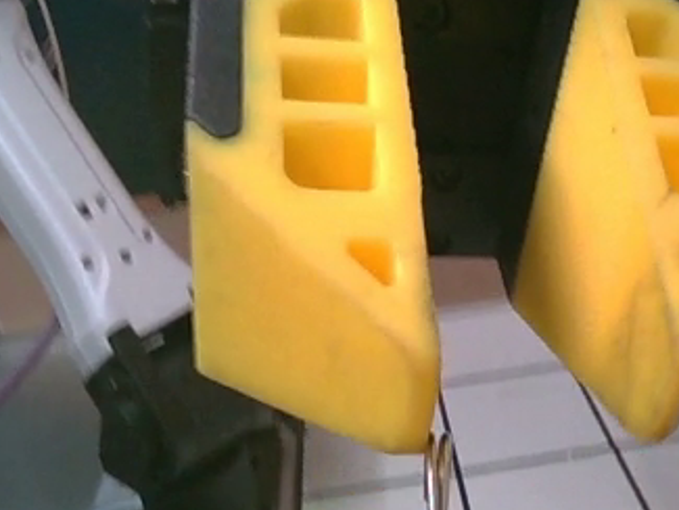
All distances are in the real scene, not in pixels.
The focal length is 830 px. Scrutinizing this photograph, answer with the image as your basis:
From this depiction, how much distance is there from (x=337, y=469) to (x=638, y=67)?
0.454 metres

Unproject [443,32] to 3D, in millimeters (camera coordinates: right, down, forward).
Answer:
(18, -38, 140)

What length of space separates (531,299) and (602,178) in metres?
0.034

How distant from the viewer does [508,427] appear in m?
0.541

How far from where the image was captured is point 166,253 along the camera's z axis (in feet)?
1.421

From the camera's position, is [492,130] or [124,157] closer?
[492,130]

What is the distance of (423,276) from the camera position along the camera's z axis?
83 mm

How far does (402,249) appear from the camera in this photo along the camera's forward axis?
0.276 feet

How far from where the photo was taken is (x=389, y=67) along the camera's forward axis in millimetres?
100

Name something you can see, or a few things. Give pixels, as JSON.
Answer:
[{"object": "keyring", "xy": [433, 490]}]

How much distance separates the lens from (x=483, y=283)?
73.5cm

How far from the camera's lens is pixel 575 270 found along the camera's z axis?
0.114 meters

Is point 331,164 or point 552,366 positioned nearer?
point 331,164

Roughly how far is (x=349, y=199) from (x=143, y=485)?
35.8cm

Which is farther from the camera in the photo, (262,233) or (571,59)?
(571,59)

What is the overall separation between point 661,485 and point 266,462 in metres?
0.230

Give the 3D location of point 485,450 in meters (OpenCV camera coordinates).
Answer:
(0.094, 0.126, 0.522)

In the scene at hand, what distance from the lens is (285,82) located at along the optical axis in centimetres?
10.1
